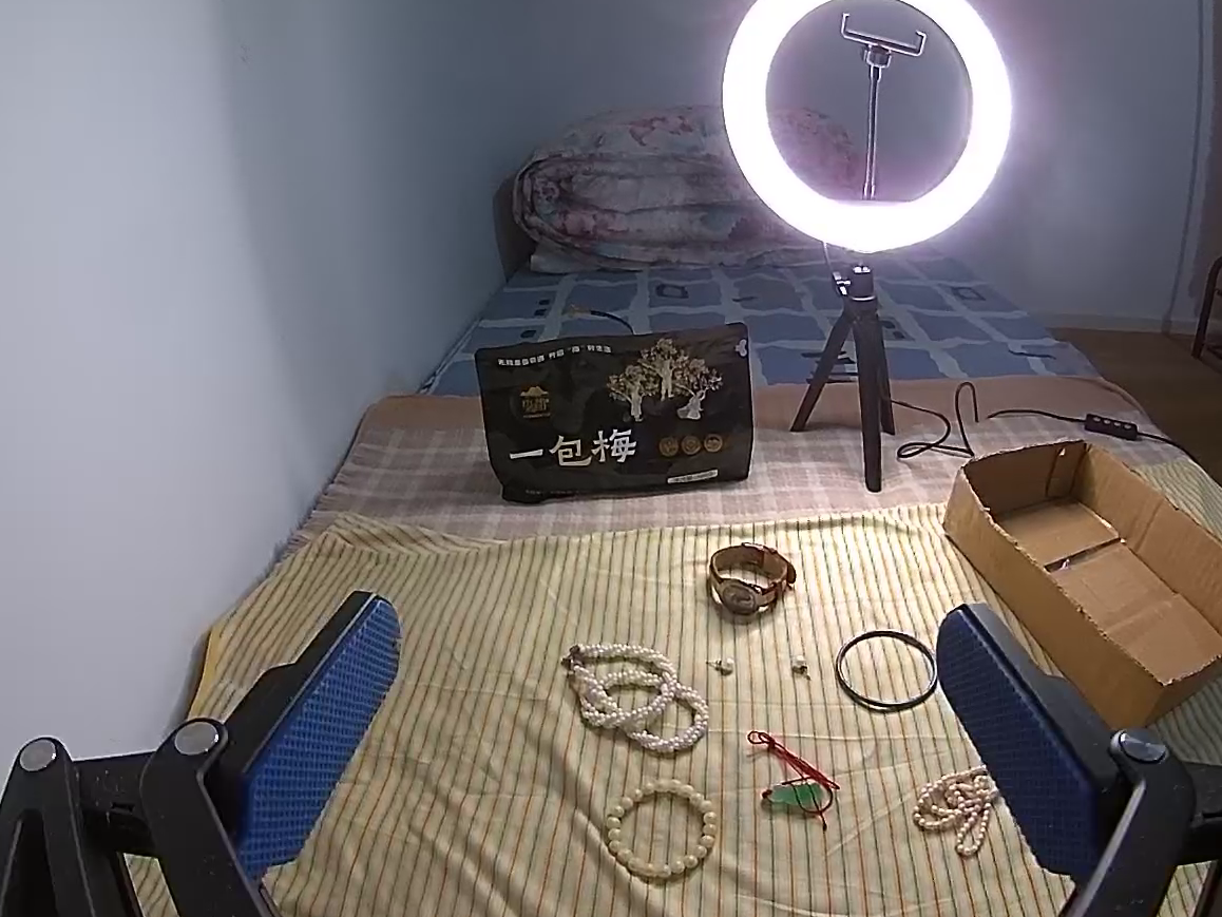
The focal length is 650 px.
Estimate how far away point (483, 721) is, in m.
0.37
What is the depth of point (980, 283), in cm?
124.7
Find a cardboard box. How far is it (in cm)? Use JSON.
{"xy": [1135, 600], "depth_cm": 40.3}
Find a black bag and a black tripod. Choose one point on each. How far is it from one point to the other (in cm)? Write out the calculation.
Black bag: at (655, 411), depth ≈ 57.2 cm
Black tripod: at (860, 310), depth ≈ 57.4 cm
Gap in the image plane ≈ 20.9 cm
Depth gap = 57.4 - 57.2 = 0.2 cm
Straight-line distance = √(gap in the image plane² + depth gap²) = √(20.9² + 0.2²) = 20.9 cm
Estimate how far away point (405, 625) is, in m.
0.43
